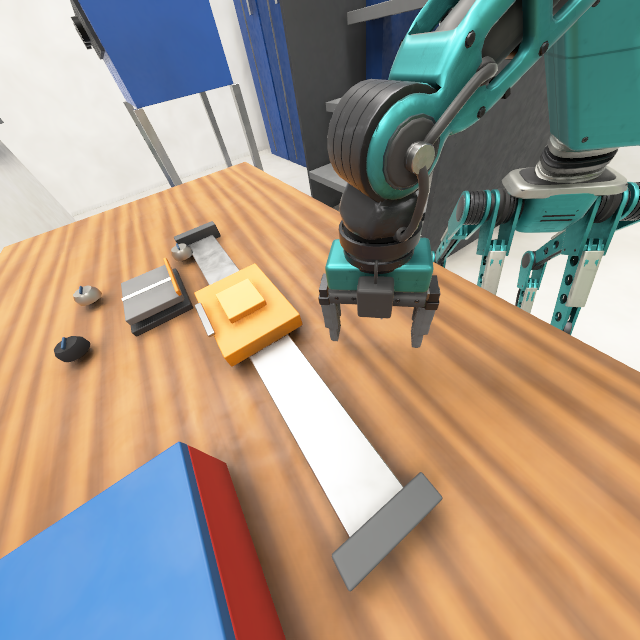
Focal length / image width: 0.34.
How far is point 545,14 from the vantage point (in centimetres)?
12.7

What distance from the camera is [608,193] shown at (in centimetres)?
51.3

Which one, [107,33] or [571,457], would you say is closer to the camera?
[571,457]

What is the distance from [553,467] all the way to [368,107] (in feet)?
1.116

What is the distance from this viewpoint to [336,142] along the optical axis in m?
0.162

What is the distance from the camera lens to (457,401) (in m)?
0.286

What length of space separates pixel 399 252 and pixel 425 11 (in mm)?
138

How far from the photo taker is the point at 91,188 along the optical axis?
3.138 m

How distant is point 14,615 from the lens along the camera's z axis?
0.154 metres

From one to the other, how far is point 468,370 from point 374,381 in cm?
11.8

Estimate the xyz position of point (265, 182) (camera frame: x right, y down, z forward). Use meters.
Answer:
(-0.185, -0.467, 0.831)

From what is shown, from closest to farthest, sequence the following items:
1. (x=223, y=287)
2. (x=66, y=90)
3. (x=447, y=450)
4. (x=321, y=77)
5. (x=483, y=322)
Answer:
(x=447, y=450), (x=483, y=322), (x=223, y=287), (x=321, y=77), (x=66, y=90)

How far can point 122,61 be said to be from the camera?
1.279 meters

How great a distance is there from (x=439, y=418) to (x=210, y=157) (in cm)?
454.6

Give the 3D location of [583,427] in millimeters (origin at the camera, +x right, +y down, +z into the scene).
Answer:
(271, 111, 252)

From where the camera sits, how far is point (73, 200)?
3.112m

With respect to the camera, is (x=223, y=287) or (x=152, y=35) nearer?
(x=223, y=287)

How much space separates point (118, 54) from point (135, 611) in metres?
2.116

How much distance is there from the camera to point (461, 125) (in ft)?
0.492

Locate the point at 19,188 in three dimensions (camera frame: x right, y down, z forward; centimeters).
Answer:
(-181.1, -79.3, 147.5)

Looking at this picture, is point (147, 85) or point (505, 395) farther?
point (147, 85)

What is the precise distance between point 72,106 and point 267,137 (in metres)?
2.297

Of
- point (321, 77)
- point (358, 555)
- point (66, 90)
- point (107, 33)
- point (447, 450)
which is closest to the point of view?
point (358, 555)
